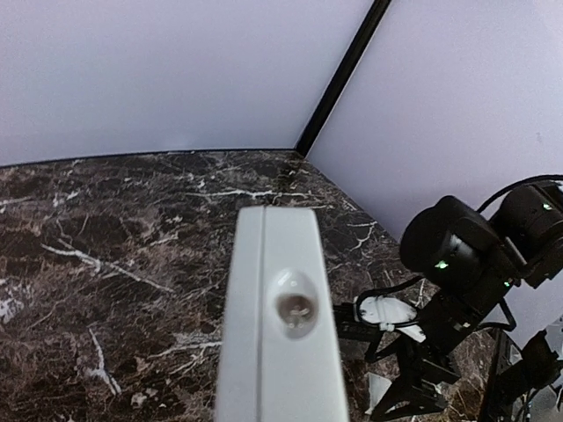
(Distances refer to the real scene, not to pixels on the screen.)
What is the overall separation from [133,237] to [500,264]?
1.314 feet

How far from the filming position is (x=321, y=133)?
85.2 centimetres

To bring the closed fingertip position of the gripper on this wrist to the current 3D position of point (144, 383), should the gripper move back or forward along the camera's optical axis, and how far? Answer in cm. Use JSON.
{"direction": "forward", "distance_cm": 13.5}

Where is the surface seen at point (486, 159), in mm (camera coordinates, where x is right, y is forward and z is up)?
(476, 553, 118)

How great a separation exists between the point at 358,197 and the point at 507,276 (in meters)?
0.602

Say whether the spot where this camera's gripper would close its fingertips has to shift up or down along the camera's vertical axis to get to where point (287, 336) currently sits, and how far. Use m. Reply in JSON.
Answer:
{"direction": "up", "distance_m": 0.035}

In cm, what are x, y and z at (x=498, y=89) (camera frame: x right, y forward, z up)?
(49.8, 50.3, 27.3)

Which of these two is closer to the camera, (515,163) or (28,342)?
(28,342)

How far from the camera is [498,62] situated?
0.487 meters

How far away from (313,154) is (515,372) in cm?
76.1

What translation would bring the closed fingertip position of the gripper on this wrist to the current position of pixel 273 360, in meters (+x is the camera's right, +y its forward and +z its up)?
(-0.003, -0.052, 0.032)

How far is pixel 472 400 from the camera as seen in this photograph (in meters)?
0.351

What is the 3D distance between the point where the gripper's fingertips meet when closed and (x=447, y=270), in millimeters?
179

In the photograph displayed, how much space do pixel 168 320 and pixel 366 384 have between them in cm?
24.9

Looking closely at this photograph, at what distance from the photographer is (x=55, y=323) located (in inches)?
8.87

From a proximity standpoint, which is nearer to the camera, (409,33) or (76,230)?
(76,230)

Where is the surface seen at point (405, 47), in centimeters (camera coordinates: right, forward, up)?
(33.0, 63.4, 41.6)

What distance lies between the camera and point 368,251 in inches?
22.31

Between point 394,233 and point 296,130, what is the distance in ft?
1.262

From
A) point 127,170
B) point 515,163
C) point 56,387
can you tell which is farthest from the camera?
point 515,163

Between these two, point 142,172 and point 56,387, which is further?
point 142,172

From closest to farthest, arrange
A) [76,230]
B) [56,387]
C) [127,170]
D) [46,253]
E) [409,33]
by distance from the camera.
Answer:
[56,387]
[46,253]
[76,230]
[127,170]
[409,33]

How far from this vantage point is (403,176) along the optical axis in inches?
27.71

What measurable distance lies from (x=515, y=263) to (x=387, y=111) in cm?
59.9

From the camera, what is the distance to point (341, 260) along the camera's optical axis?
0.506 metres

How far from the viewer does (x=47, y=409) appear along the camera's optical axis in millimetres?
163

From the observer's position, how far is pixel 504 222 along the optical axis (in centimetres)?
22.2
